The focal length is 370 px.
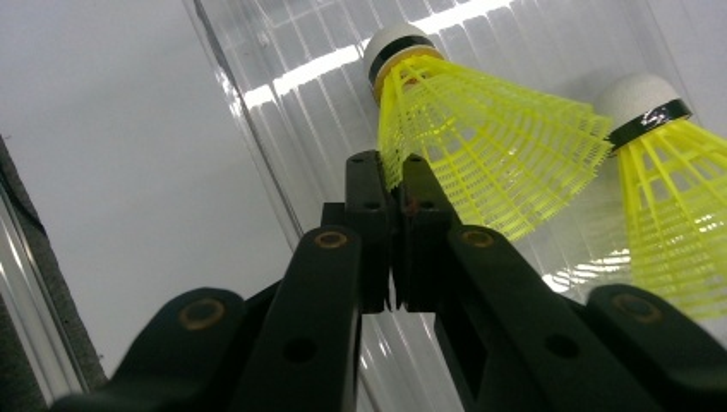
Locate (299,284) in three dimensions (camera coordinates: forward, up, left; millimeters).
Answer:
(65, -13, 11)

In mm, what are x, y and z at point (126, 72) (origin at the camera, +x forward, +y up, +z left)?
(150, 54, 97)

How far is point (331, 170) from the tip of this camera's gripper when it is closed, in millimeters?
47

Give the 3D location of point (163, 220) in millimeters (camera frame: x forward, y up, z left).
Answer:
(150, -6, 81)

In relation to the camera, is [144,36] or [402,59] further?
[144,36]

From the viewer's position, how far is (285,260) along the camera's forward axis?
15.0cm

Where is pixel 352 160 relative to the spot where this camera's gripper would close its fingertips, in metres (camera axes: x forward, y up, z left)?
(0.010, 0.010, 0.008)

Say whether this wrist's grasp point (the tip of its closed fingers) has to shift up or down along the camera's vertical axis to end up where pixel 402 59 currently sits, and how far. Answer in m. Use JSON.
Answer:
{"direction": "up", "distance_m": 0.041}

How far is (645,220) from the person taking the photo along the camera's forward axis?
0.122 meters

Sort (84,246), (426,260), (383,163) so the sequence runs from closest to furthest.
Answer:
(426,260)
(383,163)
(84,246)

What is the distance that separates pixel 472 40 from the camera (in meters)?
0.150

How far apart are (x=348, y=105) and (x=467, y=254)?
0.312ft

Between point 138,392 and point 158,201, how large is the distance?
12.1 cm

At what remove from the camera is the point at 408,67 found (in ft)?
0.376

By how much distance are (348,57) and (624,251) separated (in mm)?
137

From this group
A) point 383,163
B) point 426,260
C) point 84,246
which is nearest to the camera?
point 426,260

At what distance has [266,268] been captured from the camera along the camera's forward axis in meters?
0.150

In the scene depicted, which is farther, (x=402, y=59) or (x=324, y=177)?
(x=324, y=177)

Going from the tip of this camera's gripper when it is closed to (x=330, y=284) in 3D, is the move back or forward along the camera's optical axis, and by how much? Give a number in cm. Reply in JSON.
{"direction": "back", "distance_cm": 4.3}

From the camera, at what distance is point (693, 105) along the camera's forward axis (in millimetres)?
150

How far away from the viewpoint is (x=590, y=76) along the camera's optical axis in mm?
150

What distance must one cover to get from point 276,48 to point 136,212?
8.7 centimetres

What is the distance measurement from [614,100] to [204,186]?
155 mm

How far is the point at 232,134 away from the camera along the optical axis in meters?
0.150

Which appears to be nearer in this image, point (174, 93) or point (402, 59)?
point (402, 59)

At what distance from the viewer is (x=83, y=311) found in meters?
0.150

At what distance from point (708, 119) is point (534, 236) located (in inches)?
3.38
